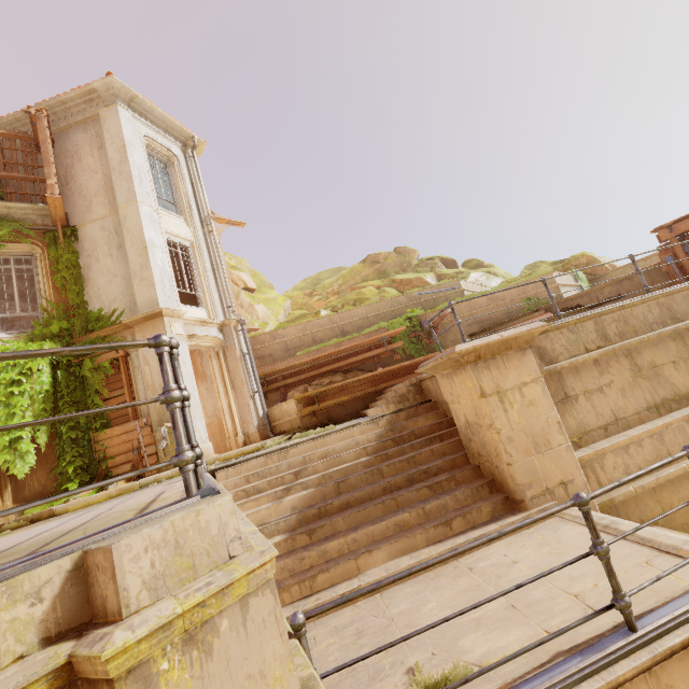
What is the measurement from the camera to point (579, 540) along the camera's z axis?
12.8 feet

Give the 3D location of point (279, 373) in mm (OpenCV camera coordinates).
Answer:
(-2679, 1174, 14172)

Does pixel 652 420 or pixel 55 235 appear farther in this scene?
pixel 55 235

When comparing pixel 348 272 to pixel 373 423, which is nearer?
pixel 373 423

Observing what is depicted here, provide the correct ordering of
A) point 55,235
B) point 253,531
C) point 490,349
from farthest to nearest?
point 55,235 > point 490,349 > point 253,531

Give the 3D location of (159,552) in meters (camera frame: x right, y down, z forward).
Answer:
(-0.81, 0.92, 1.52)

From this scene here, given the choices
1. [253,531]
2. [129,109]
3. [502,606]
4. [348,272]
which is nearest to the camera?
[253,531]

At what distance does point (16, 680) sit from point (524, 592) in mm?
3805

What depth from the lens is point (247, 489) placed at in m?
6.07

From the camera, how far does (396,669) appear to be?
2896 millimetres

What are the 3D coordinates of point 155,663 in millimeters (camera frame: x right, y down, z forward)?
(-720, 1216, 1312)

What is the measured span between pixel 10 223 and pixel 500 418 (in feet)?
47.3

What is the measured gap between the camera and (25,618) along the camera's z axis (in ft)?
4.38

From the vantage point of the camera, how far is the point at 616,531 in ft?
12.6

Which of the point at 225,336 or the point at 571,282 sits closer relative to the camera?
the point at 225,336

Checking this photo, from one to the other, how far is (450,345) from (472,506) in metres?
9.54

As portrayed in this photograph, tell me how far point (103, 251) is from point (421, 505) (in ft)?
39.2

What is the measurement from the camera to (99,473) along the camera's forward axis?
30.8 ft

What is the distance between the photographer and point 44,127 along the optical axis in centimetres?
1073

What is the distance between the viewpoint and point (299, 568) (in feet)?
15.0

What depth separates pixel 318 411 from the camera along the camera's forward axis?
36.6 feet

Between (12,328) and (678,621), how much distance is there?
2268 centimetres

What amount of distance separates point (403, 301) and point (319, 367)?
16.8 feet
